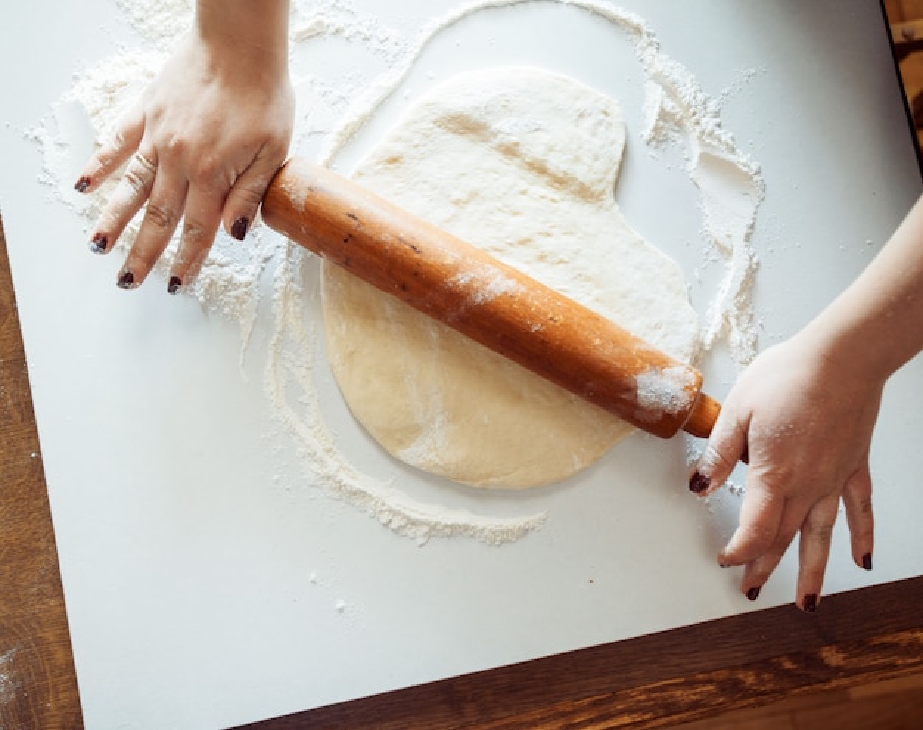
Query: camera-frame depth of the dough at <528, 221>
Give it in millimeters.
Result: 833 mm
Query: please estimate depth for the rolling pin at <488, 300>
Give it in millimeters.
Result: 773 mm
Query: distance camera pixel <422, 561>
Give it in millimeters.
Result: 836 mm
